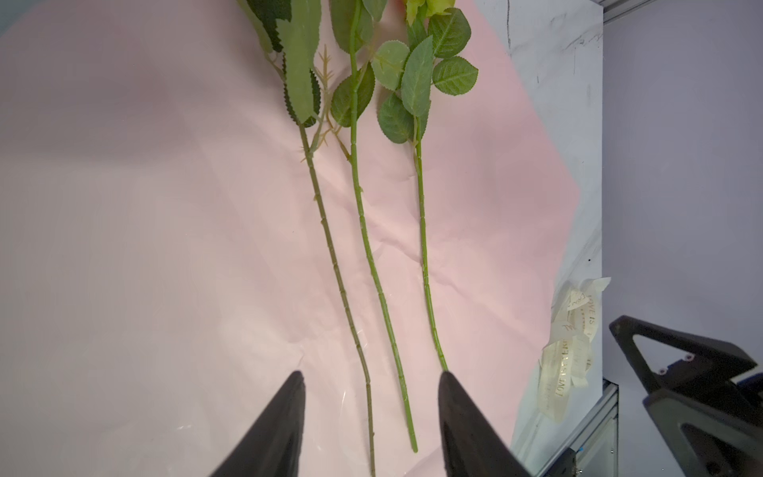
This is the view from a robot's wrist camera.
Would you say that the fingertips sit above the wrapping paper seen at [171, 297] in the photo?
No.
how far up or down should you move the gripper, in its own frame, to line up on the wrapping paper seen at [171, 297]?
You'd move 2.6 cm down.
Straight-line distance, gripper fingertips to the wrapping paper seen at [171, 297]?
I estimate 15.9 cm.
